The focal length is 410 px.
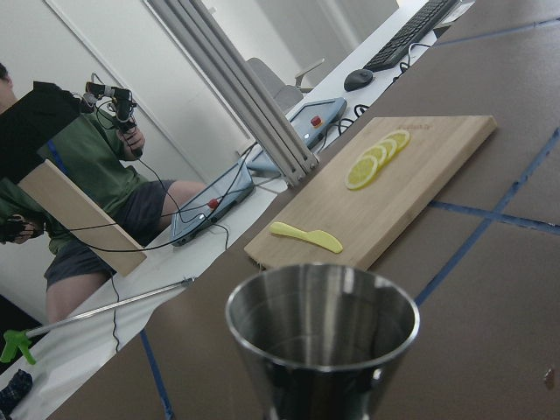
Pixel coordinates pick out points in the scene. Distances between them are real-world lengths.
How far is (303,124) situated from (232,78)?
57.4cm

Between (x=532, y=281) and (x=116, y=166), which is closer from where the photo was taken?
(x=532, y=281)

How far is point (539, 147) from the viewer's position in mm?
451

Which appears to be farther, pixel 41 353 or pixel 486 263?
pixel 41 353

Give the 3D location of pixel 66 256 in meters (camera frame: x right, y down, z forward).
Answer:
(-0.758, 0.157, 1.437)

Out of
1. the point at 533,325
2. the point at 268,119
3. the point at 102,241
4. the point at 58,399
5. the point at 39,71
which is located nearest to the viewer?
the point at 533,325

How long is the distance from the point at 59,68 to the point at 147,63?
47.7 cm

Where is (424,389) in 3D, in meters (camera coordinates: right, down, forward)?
(0.116, 0.143, 0.328)

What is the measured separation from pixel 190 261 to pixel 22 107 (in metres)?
0.600

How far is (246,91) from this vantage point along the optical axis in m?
0.666

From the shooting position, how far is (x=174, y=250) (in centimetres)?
116.4

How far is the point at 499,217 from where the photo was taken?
1.353 feet

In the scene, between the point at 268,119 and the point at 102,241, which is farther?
the point at 102,241

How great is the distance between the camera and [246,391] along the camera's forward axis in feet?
1.462

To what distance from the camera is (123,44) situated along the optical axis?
2348 mm

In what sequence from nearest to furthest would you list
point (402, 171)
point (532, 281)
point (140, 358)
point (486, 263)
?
point (532, 281)
point (486, 263)
point (402, 171)
point (140, 358)

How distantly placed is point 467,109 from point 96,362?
917mm

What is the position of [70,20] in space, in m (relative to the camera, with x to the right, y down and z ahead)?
(-1.144, -1.045, 2.207)

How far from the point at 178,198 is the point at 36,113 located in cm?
52.3

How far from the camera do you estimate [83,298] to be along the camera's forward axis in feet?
4.453

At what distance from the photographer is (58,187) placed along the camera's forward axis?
113.9 cm

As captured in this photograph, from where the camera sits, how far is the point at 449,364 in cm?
33.1

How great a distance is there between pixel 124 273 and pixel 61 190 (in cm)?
30.3
